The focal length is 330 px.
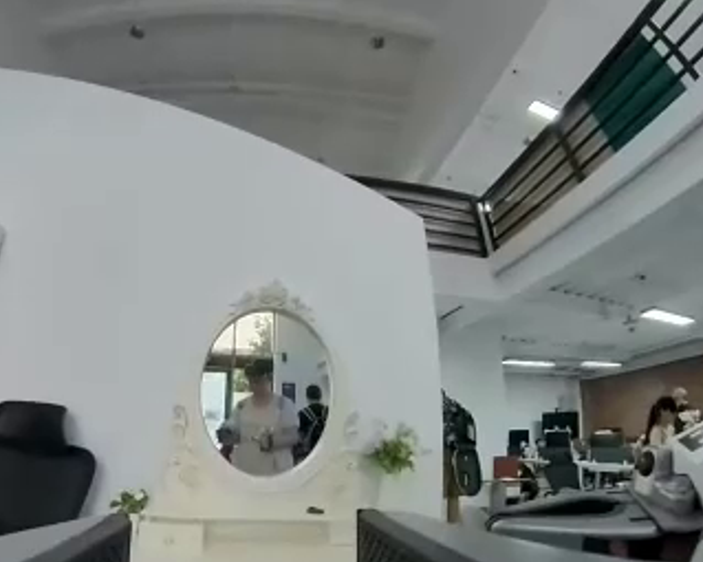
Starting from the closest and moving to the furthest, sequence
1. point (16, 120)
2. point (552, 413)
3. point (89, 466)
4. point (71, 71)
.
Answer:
point (89, 466), point (16, 120), point (71, 71), point (552, 413)

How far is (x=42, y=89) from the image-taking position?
1358mm

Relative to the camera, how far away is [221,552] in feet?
2.205

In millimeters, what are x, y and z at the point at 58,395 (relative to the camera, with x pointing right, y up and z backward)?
(-1010, -377, -816)

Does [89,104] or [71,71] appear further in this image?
[71,71]

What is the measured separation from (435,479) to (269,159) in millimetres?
1513

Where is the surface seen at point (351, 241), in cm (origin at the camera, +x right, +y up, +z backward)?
(0.2, 16.6, -143.6)

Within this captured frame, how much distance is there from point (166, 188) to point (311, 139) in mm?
4462

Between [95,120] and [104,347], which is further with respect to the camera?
[95,120]

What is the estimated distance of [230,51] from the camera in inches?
158.29

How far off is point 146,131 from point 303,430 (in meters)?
1.560

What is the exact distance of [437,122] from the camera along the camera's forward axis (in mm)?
4909

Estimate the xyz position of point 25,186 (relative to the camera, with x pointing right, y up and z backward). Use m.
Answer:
(-1.455, 0.539, -1.081)

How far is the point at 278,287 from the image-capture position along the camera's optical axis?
1.164m

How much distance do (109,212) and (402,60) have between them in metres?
4.531

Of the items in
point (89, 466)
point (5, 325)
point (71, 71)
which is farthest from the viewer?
point (71, 71)

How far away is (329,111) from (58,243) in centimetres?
470.6

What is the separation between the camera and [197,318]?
109.2 centimetres

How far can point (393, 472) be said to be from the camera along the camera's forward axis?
1.011 m

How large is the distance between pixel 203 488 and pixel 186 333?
540 millimetres

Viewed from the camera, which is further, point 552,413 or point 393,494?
point 552,413

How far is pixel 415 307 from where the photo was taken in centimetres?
142.5

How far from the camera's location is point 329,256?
136.1cm
